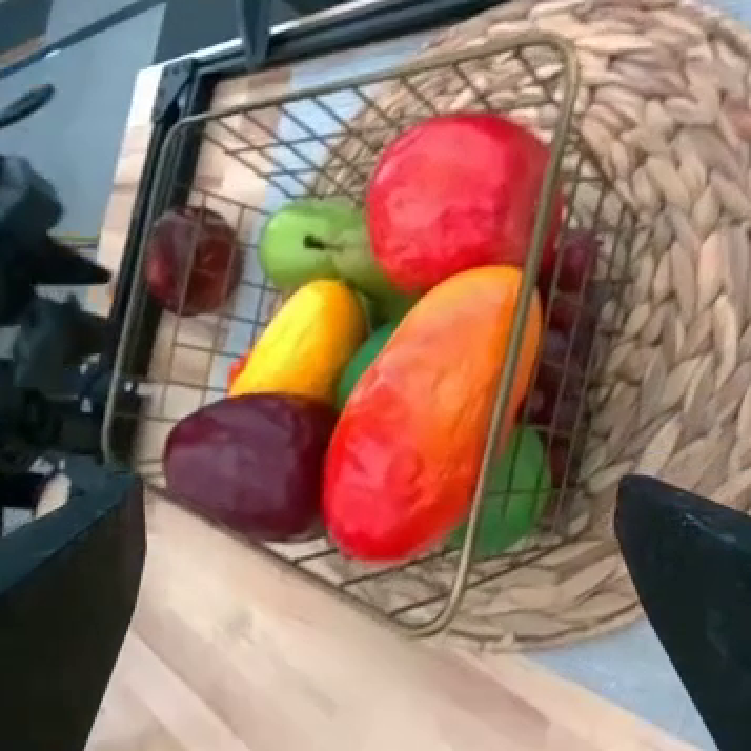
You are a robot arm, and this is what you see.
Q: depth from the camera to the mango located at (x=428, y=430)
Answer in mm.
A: 236 mm.
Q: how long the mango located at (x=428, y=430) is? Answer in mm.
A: 109 mm.
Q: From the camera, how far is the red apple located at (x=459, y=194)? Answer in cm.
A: 26.0 cm.
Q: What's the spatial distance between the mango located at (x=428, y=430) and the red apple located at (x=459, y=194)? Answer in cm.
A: 9.3 cm.
